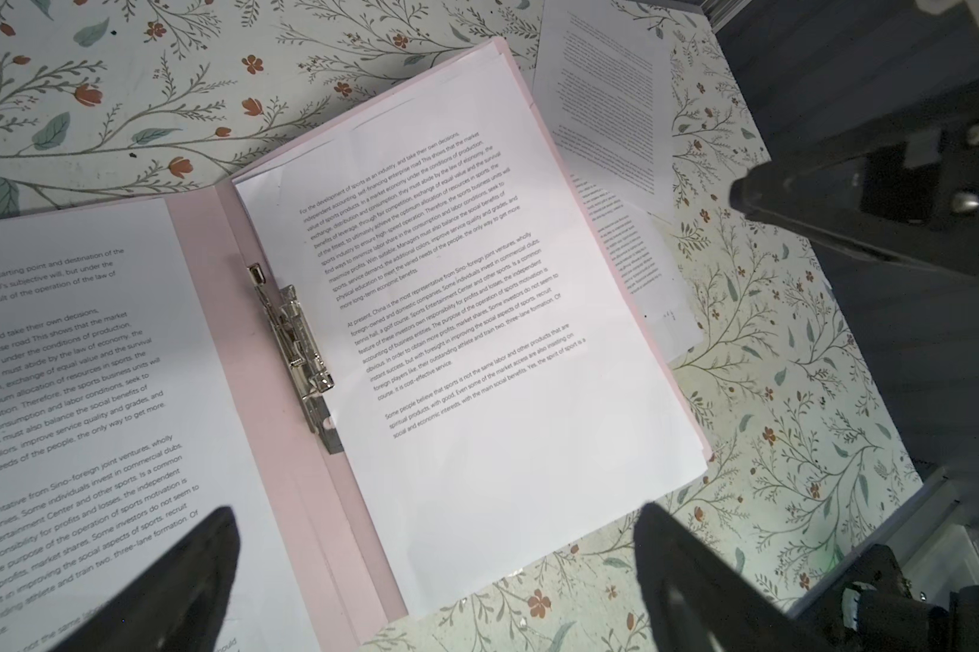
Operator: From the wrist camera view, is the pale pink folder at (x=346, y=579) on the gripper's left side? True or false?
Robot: True
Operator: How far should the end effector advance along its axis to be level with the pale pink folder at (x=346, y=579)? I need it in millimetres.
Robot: 95 mm
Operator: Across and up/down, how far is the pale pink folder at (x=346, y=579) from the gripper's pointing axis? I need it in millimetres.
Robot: Left by 56 mm, down by 180 mm
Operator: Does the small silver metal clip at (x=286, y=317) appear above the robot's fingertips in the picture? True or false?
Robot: True
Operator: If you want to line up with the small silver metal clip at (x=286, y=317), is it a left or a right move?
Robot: Left
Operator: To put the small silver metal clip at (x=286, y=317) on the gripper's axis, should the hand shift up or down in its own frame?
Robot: Down
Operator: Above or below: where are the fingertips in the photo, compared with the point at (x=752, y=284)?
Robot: Below
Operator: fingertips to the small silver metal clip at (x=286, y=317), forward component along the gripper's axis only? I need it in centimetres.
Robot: 18.8 cm
